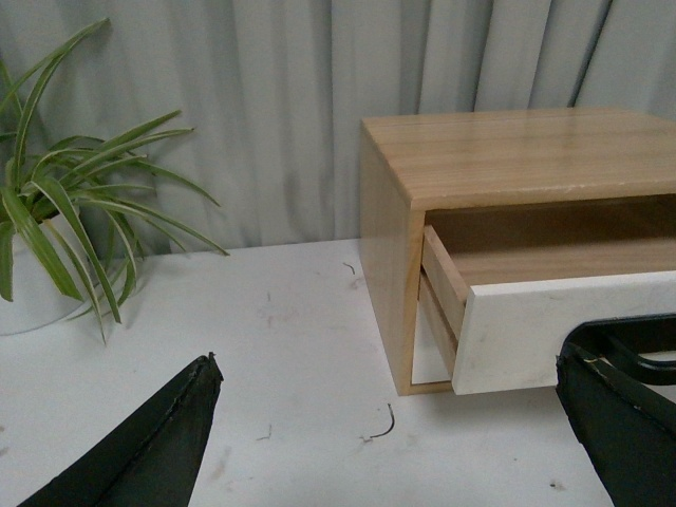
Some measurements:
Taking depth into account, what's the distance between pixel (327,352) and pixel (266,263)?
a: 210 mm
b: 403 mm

a

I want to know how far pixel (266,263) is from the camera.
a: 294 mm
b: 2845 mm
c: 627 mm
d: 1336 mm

c

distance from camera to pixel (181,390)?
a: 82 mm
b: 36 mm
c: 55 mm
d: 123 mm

a

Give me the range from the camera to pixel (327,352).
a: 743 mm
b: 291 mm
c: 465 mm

c

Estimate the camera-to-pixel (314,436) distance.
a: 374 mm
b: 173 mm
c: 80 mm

a

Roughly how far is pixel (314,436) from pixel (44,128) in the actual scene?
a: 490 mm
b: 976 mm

a

